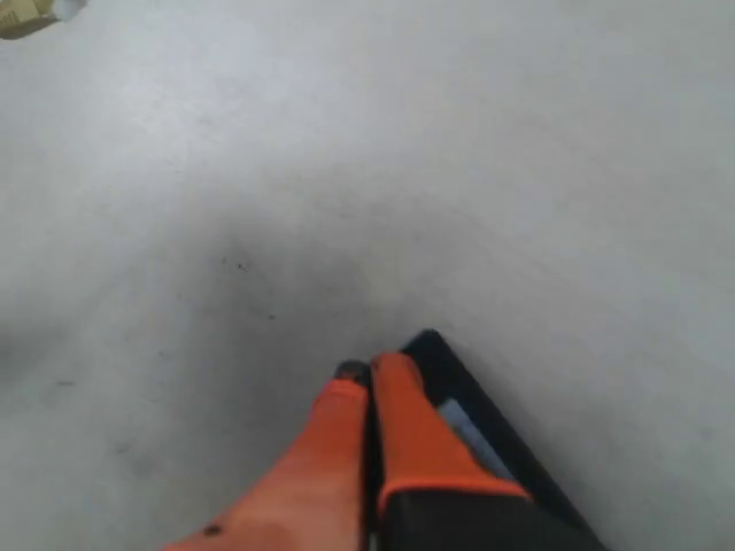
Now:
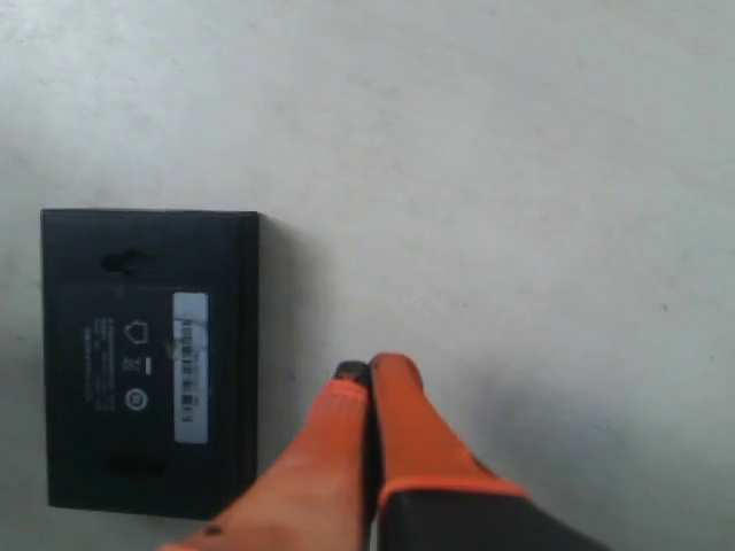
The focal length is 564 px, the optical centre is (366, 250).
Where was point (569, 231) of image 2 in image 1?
out of view
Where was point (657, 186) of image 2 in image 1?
out of view
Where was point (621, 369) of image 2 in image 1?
out of view
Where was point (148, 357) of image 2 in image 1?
out of view
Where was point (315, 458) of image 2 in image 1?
on the gripper
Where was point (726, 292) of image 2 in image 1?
out of view
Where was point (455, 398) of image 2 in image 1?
out of view
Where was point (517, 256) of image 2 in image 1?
out of view
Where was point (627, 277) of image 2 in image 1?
out of view
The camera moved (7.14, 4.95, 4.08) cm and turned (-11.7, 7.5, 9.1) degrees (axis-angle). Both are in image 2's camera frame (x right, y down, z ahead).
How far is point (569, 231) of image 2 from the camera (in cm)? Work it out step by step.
Same point in image 1: out of view, so can't triangulate
Estimated depth ≈ 16.4 cm
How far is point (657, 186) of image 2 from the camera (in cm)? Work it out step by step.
Same point in image 1: out of view, so can't triangulate
Estimated depth ≈ 16.1 cm
